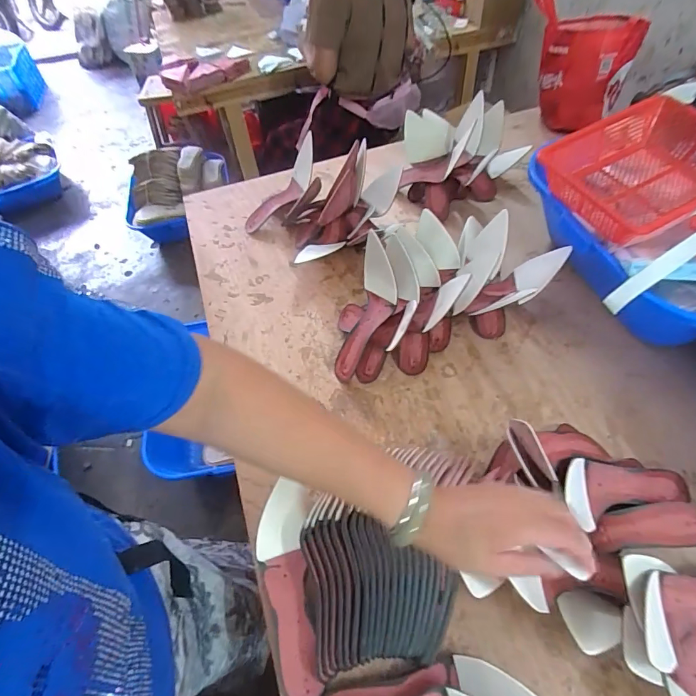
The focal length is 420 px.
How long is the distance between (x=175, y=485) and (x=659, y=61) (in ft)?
6.82

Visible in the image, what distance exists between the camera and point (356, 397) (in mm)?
740

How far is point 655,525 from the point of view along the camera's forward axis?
0.53 metres

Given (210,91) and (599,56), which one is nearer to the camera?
(599,56)

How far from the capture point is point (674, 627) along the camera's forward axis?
0.48 m

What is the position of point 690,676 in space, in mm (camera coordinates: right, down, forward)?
(373, 358, 460)

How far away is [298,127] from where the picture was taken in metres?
1.74

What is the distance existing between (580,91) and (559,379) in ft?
3.08

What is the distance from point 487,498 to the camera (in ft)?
1.19

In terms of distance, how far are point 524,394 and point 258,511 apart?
1.556 ft

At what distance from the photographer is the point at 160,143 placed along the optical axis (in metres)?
2.48

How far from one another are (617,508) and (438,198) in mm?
765

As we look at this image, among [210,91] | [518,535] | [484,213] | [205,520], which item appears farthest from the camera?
[210,91]

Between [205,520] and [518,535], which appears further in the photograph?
[205,520]

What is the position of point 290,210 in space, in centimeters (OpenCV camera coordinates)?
(-14.1, -33.5, 102.6)

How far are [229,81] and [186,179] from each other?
62.1 centimetres

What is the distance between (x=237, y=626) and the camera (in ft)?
2.27

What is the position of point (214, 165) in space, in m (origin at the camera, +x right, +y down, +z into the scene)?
(-0.682, -0.932, 2.158)

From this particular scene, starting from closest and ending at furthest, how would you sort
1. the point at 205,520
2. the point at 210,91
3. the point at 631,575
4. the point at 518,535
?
1. the point at 518,535
2. the point at 631,575
3. the point at 205,520
4. the point at 210,91

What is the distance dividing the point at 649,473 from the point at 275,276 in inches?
29.67

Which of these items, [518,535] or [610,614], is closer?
[518,535]

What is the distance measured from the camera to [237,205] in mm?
1124

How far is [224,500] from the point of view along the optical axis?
59.09 inches
